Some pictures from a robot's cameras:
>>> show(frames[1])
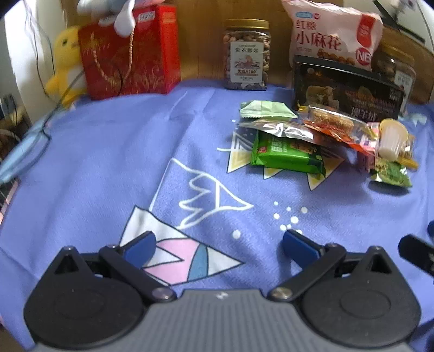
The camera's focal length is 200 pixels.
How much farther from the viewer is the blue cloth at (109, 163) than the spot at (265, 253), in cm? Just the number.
7.4

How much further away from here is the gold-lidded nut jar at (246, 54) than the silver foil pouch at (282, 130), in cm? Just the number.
13.9

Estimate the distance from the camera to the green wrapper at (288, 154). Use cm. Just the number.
18.6

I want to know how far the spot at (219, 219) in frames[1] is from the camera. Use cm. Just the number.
15.4

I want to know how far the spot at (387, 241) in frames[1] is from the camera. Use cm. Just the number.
13.3

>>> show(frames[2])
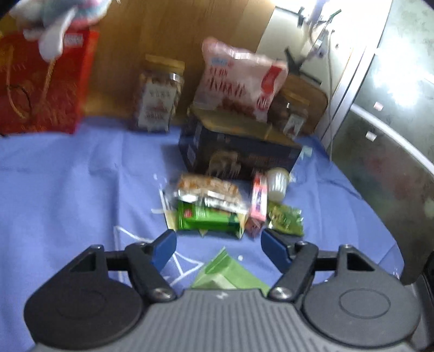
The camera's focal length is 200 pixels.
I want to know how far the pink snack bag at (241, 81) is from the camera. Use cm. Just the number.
42.2

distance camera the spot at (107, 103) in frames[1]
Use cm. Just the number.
33.1

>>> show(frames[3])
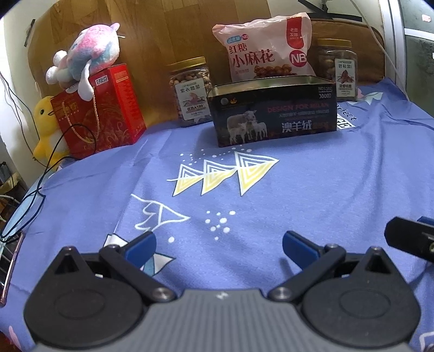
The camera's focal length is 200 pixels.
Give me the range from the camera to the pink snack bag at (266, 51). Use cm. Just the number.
36.9

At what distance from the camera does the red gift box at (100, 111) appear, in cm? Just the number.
37.8

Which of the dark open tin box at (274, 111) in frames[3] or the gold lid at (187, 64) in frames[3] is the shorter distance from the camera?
dark open tin box

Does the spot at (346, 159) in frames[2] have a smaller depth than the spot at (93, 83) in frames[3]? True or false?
false

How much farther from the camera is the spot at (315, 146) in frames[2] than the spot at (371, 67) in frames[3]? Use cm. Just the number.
25.5

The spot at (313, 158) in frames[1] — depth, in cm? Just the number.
18.0

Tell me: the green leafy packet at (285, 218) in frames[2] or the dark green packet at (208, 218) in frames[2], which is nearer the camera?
dark green packet

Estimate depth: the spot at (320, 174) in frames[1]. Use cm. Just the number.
19.2

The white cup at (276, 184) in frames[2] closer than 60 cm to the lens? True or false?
true

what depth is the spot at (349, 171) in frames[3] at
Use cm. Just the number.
20.5

